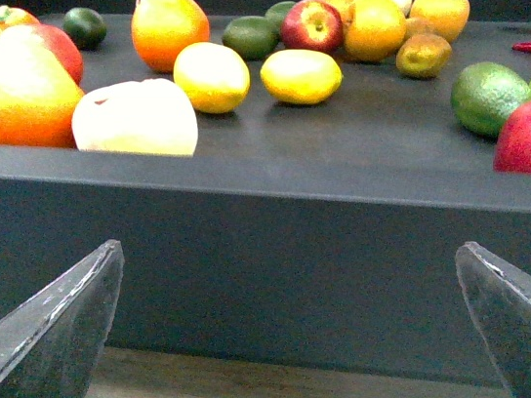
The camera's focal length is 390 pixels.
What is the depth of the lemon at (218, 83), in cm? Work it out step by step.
Actual size ≈ 7.5 cm
Endpoints: (189, 45), (236, 107)
Apparent size = √((236 - 189)² + (107 - 45)²) = 78 px
Distance from the camera = focal length × actual size / apparent size = 390 × 7.5 / 78 = 37.5 cm
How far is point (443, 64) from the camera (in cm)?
46.6
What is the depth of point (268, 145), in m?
0.325
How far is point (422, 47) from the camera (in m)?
0.456
